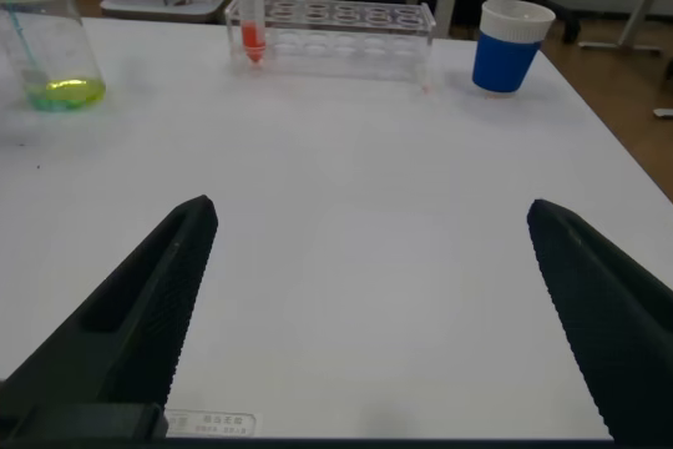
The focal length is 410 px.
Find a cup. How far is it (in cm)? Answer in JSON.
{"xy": [515, 20], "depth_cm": 42.5}
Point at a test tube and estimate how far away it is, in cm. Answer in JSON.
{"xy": [252, 25], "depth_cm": 46.2}
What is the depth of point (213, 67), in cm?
51.5
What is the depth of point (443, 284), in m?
0.283
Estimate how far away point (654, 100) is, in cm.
216.3
